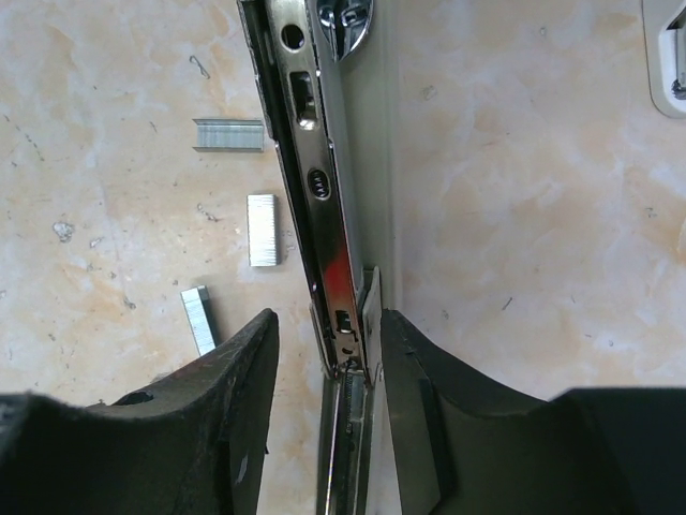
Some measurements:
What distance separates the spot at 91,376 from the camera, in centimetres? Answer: 18.9 cm
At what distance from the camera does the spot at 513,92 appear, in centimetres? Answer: 19.6 cm
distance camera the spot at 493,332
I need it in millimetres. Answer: 199 mm
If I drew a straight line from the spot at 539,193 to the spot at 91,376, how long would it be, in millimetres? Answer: 224 mm
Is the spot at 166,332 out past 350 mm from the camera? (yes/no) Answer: no
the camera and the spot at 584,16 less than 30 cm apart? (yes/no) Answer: yes
